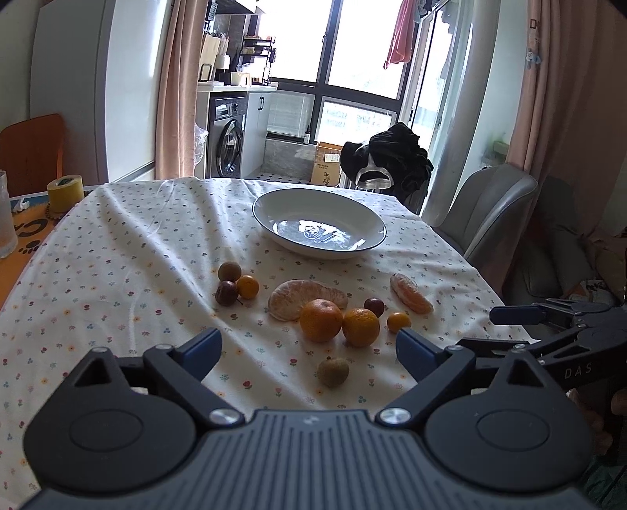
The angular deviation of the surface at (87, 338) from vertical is 90°.
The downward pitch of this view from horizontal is 32°.
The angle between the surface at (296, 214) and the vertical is 69°.
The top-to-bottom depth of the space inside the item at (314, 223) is 3 cm.
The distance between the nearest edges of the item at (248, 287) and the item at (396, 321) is 15 cm.
